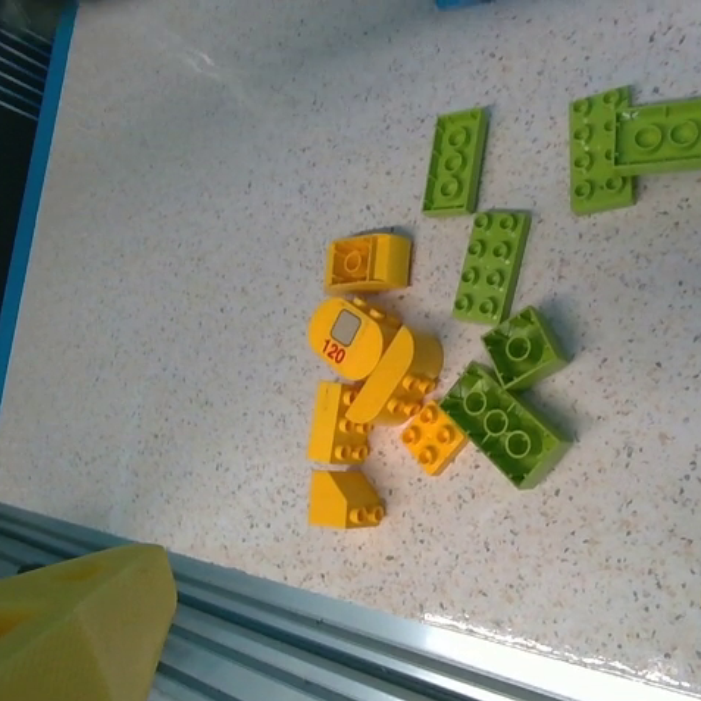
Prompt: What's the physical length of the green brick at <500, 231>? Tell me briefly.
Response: 63 mm end to end.

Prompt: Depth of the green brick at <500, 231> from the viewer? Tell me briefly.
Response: Around 321 mm.

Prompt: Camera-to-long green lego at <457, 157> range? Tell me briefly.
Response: 348 mm or so.

